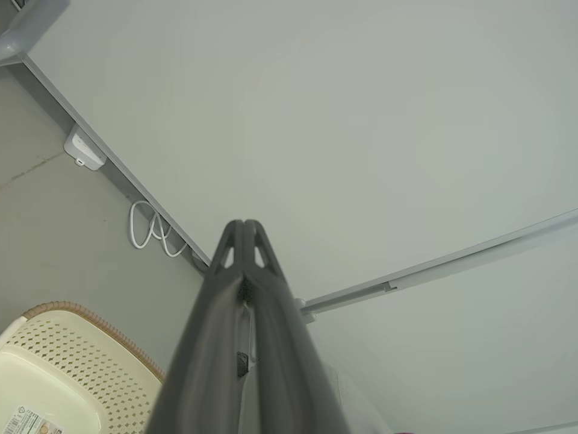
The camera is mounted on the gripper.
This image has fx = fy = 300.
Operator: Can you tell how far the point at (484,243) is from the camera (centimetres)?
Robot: Roughly 81.4 centimeters from the viewpoint.
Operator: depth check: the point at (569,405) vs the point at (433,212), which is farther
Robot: The point at (569,405) lies farther out.
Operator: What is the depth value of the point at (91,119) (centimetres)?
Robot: The point at (91,119) sits about 60.7 centimeters away.
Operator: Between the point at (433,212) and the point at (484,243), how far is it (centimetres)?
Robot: Best guess: 17.5 centimeters.
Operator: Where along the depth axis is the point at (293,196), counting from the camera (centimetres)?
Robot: I'd estimate 73.2 centimeters.
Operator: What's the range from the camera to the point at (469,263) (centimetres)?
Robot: Close to 85.9 centimeters.
